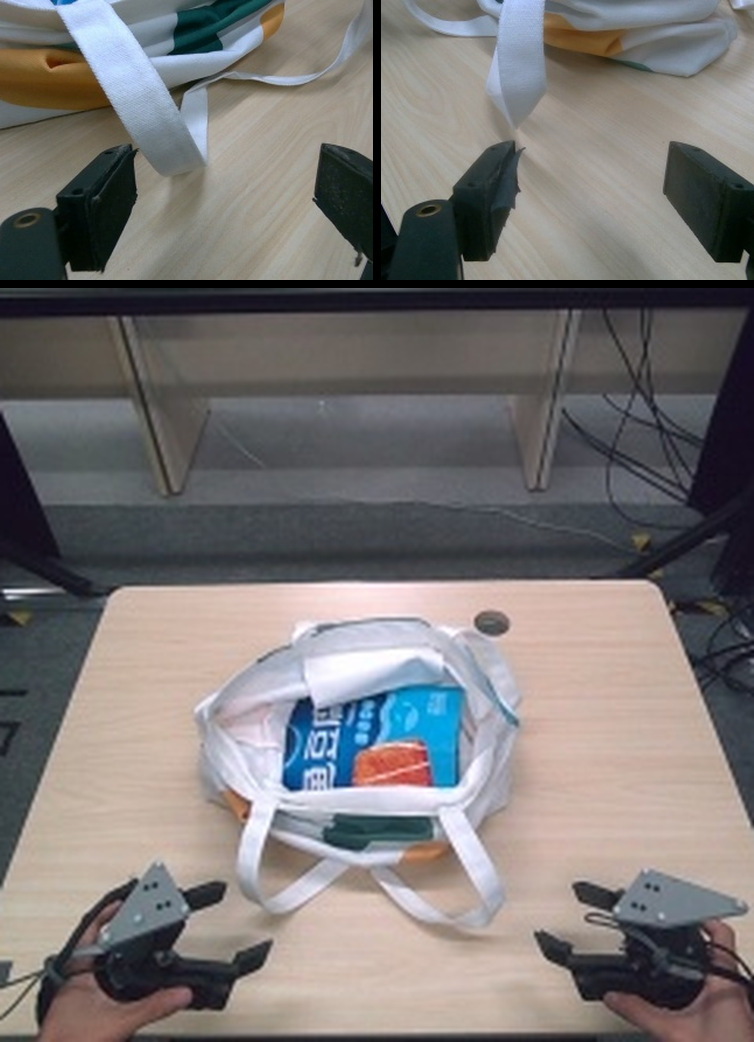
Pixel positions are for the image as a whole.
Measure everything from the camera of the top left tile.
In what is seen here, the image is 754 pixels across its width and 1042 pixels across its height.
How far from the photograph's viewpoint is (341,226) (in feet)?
0.26

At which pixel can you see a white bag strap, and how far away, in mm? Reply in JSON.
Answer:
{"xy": [151, 124], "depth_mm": 111}

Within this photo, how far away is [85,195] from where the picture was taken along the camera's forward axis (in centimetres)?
6.6

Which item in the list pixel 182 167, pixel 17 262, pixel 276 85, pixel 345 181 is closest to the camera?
pixel 17 262

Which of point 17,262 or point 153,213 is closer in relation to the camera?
point 17,262

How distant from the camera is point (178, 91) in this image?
220 millimetres

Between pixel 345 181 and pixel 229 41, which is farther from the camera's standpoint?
pixel 229 41

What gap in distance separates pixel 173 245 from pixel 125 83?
0.09 metres

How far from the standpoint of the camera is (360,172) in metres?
0.07

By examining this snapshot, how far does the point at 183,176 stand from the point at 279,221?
66 millimetres

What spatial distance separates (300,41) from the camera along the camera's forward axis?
0.29 metres

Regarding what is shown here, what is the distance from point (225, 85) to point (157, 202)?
127mm

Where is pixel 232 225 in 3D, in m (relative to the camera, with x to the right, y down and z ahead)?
(0.028, 0.051, 0.149)

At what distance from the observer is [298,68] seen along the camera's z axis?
0.26 m

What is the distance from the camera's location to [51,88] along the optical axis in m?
0.15

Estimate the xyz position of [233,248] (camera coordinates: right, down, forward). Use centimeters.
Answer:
(2.7, 6.1, 14.1)

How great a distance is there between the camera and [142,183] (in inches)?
6.43

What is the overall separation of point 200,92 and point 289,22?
20.2cm
